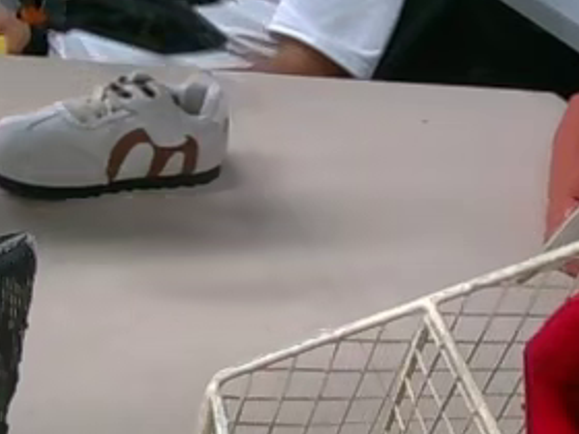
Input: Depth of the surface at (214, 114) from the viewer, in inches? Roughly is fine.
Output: 20
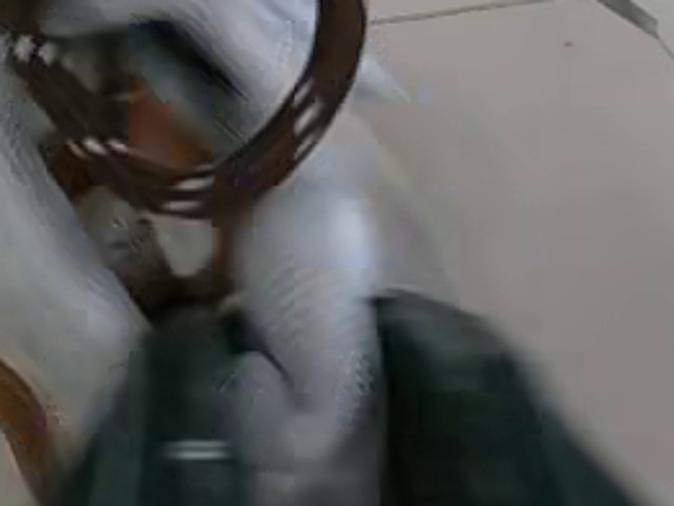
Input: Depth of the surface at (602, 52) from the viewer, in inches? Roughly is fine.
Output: 8
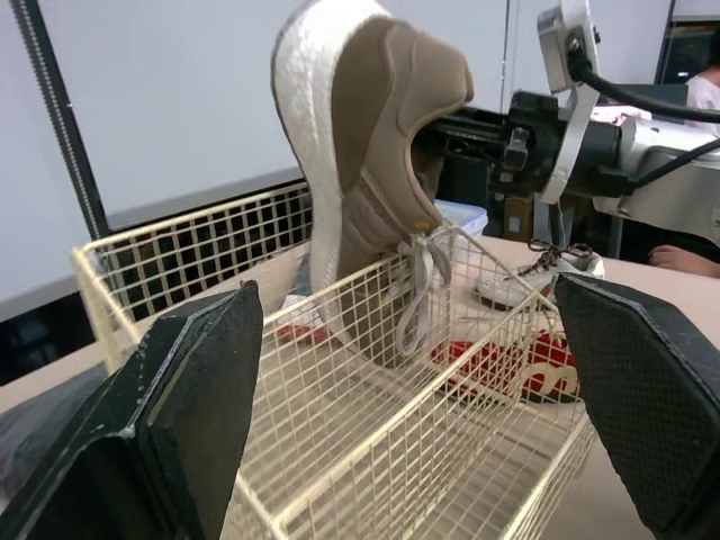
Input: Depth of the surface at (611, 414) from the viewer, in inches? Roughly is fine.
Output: 3
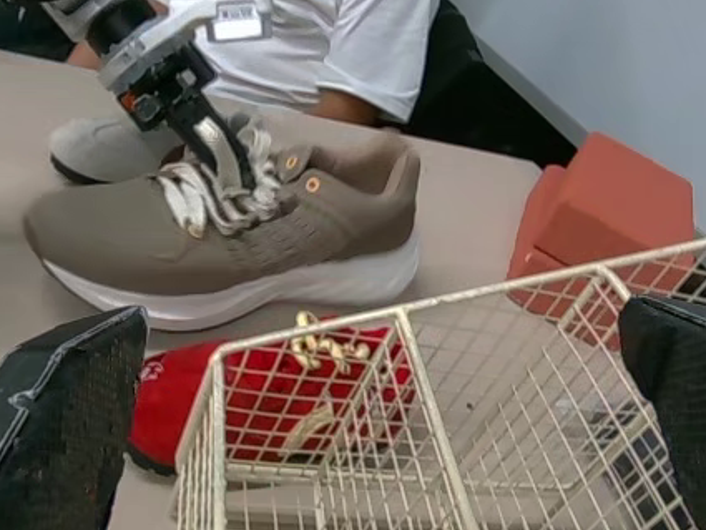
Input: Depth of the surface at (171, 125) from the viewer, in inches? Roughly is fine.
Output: 15
